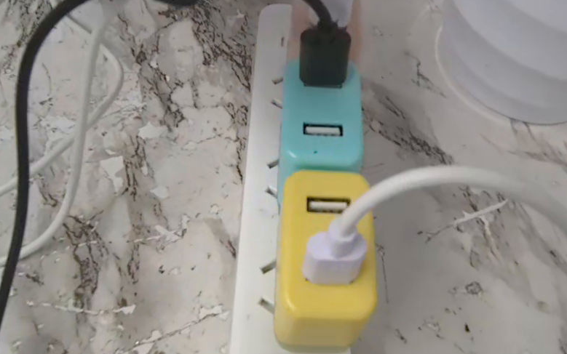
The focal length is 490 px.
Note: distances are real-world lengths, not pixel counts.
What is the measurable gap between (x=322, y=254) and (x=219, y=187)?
111mm

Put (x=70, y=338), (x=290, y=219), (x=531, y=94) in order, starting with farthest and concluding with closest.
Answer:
(x=531, y=94) > (x=70, y=338) > (x=290, y=219)

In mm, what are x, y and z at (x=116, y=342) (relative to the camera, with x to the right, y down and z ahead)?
(-61, 57, 188)

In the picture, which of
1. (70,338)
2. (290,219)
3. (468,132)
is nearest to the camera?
(290,219)

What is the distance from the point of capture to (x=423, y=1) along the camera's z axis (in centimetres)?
28.7

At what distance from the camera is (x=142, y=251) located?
0.204 m

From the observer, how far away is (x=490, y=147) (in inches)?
9.31

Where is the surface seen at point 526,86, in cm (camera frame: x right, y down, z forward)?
(11.3, -3.9, 21.7)

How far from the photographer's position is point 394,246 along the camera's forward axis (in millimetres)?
209

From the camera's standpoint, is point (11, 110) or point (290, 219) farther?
point (11, 110)

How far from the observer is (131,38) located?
0.261 metres

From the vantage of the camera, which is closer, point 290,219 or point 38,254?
point 290,219

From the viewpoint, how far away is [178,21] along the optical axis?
0.268 meters

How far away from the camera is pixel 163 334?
0.189 metres

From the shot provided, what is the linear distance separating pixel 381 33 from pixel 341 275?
18.4 cm

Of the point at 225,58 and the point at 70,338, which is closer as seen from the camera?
the point at 70,338

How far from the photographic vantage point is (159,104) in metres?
0.241

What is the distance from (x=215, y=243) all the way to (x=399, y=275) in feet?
0.256

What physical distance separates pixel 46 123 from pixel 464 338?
203 mm

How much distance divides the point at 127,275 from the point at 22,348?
0.042 meters

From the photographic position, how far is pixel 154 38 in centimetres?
26.1

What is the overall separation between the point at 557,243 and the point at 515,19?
0.311 ft

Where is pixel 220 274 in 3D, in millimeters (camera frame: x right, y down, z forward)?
(-24, 36, 200)
